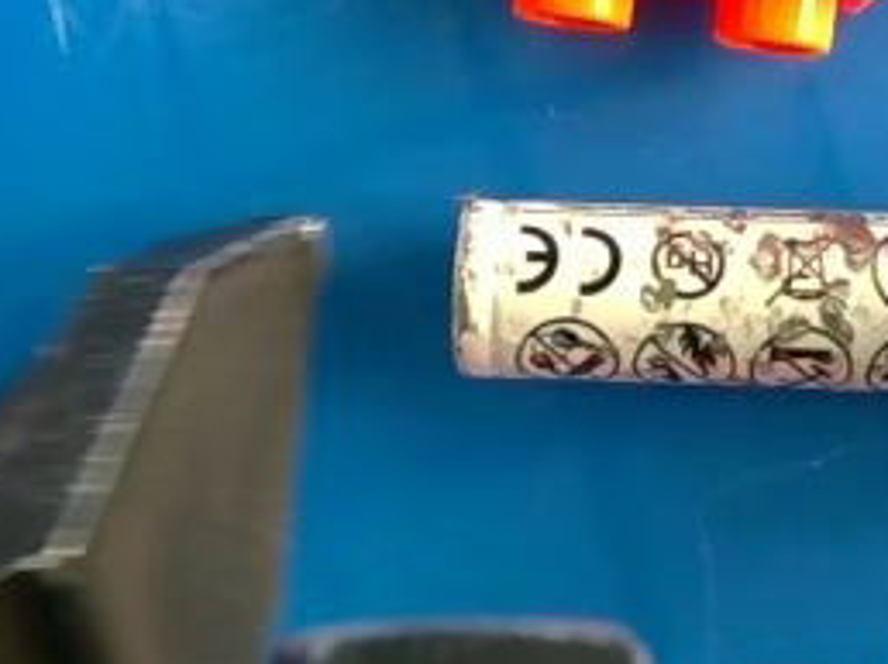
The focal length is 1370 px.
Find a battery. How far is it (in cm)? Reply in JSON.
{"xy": [769, 304], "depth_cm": 10.0}
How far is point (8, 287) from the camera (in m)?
0.11
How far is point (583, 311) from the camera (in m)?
0.10
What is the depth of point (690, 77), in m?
0.11
